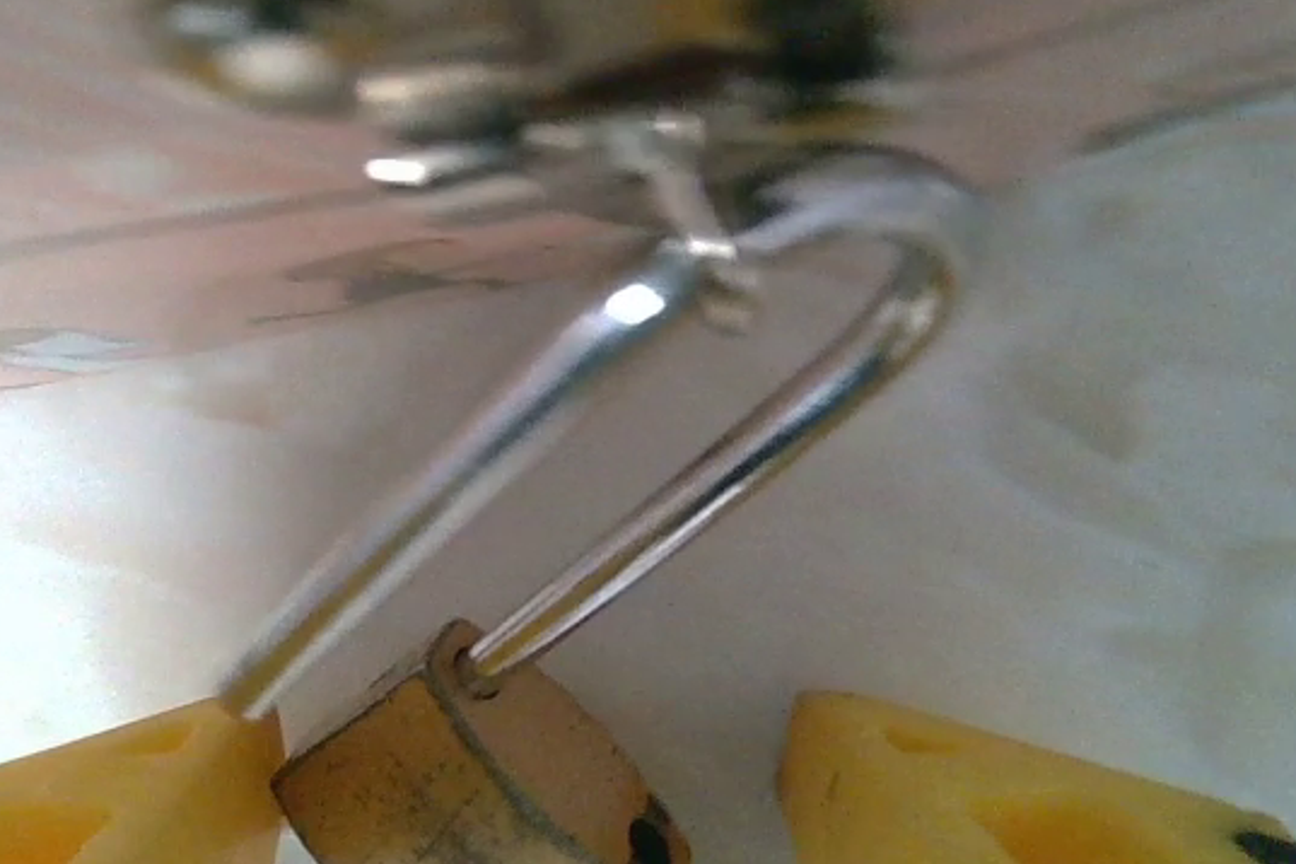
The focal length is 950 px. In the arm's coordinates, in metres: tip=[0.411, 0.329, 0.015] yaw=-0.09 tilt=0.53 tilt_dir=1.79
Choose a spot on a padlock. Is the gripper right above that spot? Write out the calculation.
Padlock: at (479, 819)
Spot straight below the gripper: (547, 740)
Error right in the image: about -0.003 m
Error up in the image: about -0.001 m
Image right, in the arm's axes = (cos(yaw), sin(yaw)) = (cos(-0.09), sin(-0.09)) = (0.996, -0.090)
Image up, in the arm's axes = (-sin(yaw), cos(yaw)) = (0.090, 0.996)
Move = error right * image right + error up * image up = -0.003 * (0.996, -0.090) + (-0.001) * (0.090, 0.996) = (-0.003, -0.001) m
New position = tip + move = (0.411, 0.329) + (-0.003, -0.001) = (0.408, 0.328) m
Length of the move = sqrt((-0.003)^2 + (-0.001)^2) = 0.003 m
Lined up (within 0.02 m)? 0.003 < 0.02, so yes
